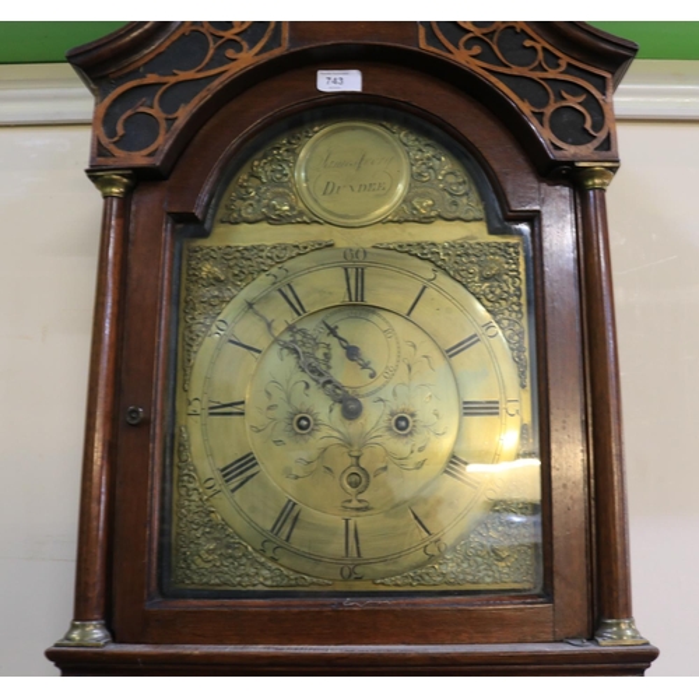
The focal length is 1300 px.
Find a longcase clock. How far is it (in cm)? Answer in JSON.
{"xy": [355, 352], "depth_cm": 117.2}
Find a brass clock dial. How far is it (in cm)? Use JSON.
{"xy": [352, 414], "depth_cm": 115.9}
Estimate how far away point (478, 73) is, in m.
1.18
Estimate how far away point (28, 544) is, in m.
1.32
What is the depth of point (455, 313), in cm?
117.8
